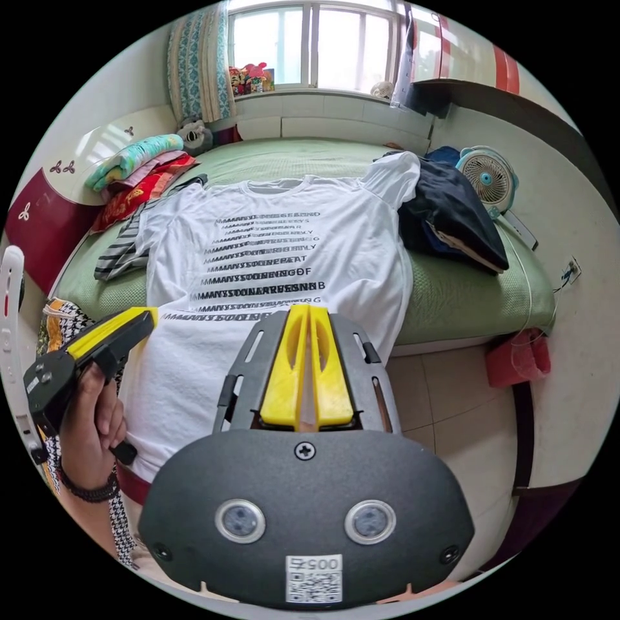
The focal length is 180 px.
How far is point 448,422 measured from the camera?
22.78 inches

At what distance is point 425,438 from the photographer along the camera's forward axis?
0.557m

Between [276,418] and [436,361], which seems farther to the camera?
[436,361]

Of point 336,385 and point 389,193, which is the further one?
point 389,193

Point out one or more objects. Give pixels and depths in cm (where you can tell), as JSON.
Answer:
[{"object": "shirt", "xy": [271, 251], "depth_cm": 32.2}, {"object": "dark garment", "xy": [452, 212], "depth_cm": 21.2}, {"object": "fan", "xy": [490, 174]}, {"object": "red bag", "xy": [519, 359]}]

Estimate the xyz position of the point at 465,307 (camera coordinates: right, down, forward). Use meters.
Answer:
(0.324, -0.014, 0.301)

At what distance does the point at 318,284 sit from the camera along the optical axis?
0.295 meters

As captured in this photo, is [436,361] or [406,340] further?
[436,361]

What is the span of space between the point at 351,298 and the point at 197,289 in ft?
0.917

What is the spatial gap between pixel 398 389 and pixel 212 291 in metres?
0.732

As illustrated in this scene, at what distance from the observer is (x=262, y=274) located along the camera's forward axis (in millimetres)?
304

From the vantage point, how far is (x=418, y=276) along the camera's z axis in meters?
0.301

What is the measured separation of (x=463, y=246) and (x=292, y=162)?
0.733m

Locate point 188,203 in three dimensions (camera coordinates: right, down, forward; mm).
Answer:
(-347, -313, 383)

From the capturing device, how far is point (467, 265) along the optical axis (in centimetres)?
30.8

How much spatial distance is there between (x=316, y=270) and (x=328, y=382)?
0.252m

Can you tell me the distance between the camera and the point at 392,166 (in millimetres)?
320

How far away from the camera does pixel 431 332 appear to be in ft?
1.038
